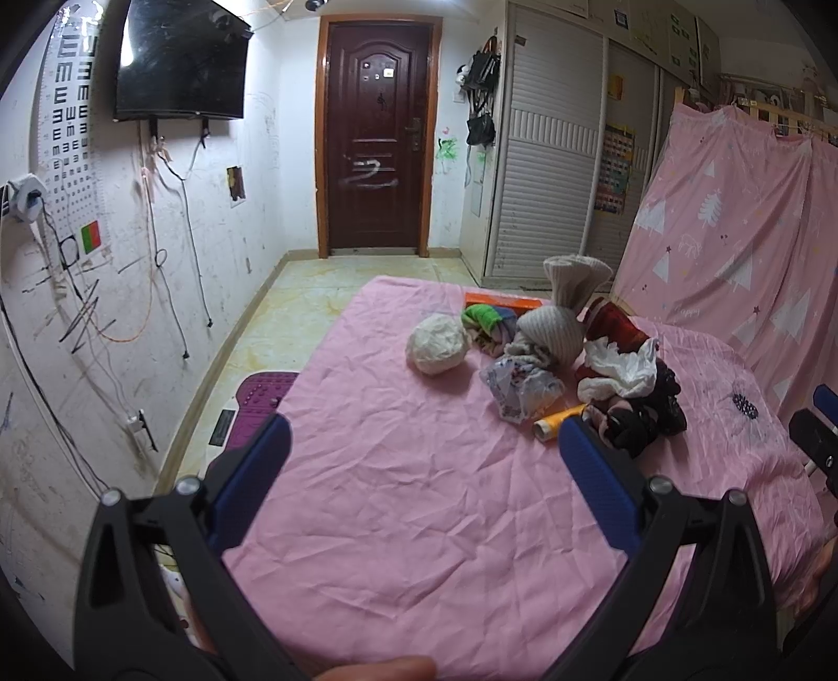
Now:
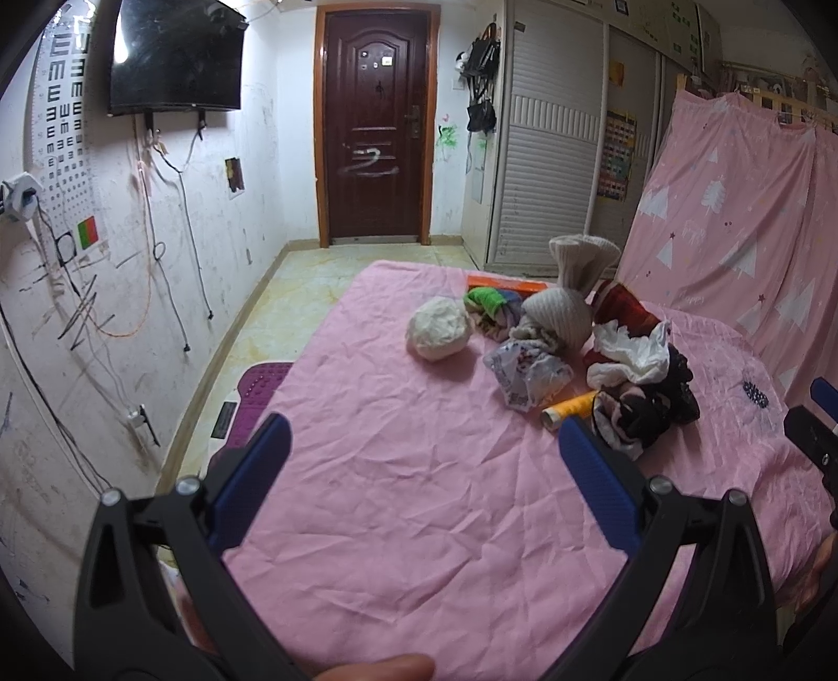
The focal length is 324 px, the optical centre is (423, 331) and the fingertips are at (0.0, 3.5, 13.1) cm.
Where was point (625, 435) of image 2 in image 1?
[612, 446]
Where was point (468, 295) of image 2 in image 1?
[466, 312]
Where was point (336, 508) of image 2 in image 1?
[340, 512]
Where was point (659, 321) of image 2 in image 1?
[648, 337]
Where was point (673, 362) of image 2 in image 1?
[661, 377]
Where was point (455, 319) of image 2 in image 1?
[453, 336]
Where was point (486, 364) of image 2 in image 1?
[482, 379]
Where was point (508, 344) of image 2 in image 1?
[502, 360]
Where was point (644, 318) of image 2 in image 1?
[633, 335]
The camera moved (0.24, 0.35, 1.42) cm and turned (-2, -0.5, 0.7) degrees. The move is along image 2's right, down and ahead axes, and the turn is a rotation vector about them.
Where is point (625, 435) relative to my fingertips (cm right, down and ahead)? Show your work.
Same point in image 1: (612, 446)
Lens distortion: too large to triangulate
Depth ≈ 16.2 cm
Right of the camera ≈ 12.3 cm
Down from the camera ≈ 6.4 cm
From the fingertips = (right, down, depth) - fingertips = (12.3, 6.4, 16.2) - (0.0, 3.5, 13.1) = (12.3, 2.9, 3.1) cm
Between the fingers? no
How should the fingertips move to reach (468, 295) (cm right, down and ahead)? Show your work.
Same point in image 1: (466, 312)
Lens distortion: small
With the camera's turn undone = (466, 312) rotated by (2, 0.5, -0.7) degrees = (469, 300)
Parallax in y = 300 - 295 = 5 px, too small to triangulate
Depth ≈ 31.3 cm
Right of the camera = (x - centre x) * depth / focal length = (468 - 423) * 31.3 / 324 = 4.3 cm
Down from the camera = (y - centre y) * depth / focal length = (295 - 331) * 31.3 / 324 = -3.5 cm
From the fingertips = (right, down, depth) - fingertips = (4.3, -3.5, 31.3) - (0.0, 3.5, 13.1) = (4.3, -7.0, 18.2) cm
Between the fingers? no
